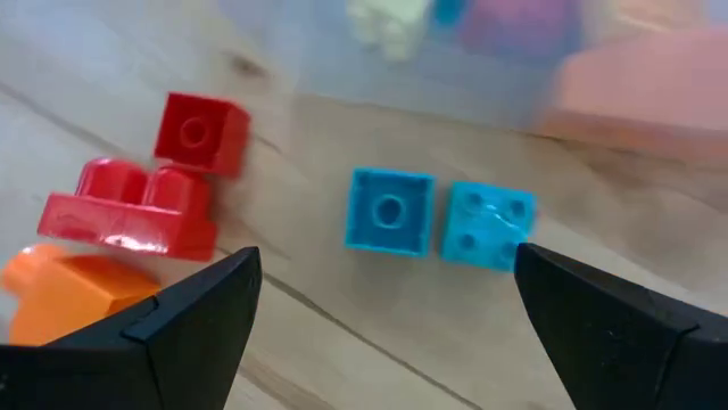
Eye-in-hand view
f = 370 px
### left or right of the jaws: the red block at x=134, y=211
left

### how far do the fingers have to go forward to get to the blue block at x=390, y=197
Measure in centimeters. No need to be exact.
4 cm

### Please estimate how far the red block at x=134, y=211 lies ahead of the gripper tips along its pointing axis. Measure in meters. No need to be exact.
0.05 m

